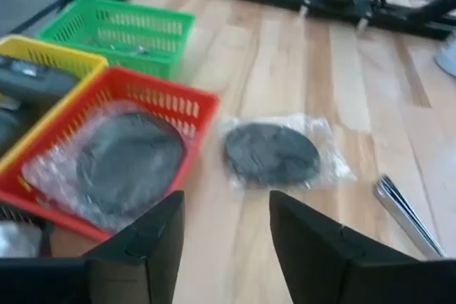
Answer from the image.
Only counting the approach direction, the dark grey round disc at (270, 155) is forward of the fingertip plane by 15.9 centimetres.
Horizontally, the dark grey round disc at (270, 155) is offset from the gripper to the right.
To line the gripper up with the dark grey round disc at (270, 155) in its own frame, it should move 5.3 centimetres right and 3.9 centimetres down.
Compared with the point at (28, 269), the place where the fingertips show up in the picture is higher.
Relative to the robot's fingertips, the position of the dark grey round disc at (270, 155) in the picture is higher.
